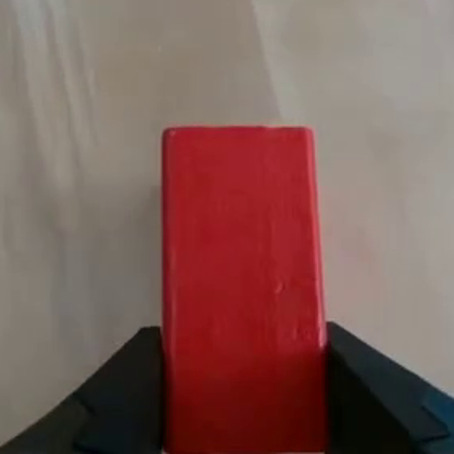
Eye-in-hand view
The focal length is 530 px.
Compute the depth of the red block in camera coordinates. Report lengths in inches.
Answer:
3.7
Estimate the red block's real width, not how big it looks in the image. Report lengths in inches.
Answer:
1.1
What is the length of the red block at its widest or tallest, whichever is longer (inches)?
Answer:
2.3
